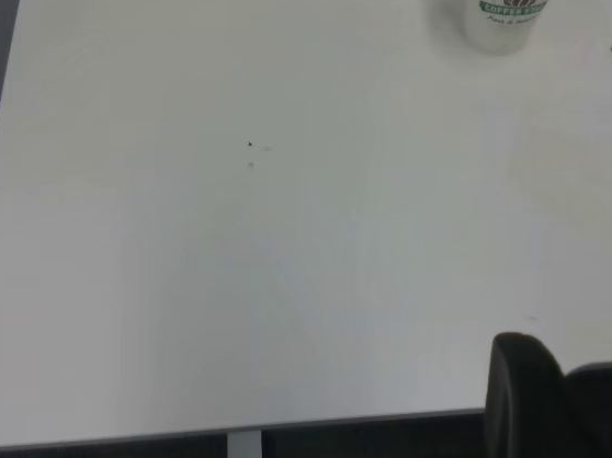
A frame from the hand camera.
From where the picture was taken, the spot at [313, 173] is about 563 millimeters away.
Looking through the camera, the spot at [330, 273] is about 523 millimeters away.
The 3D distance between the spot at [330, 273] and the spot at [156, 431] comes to 170 millimeters.
